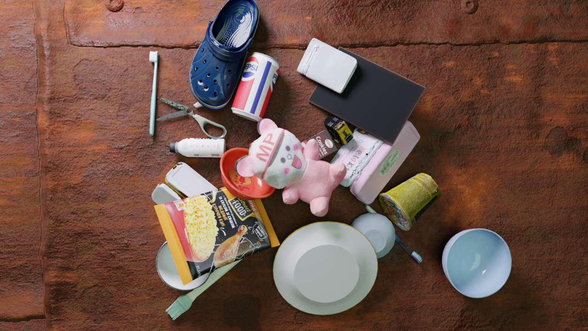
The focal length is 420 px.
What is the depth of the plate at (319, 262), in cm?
91.1
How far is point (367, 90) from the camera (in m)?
0.907
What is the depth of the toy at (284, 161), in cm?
86.4
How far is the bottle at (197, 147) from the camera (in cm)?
90.0
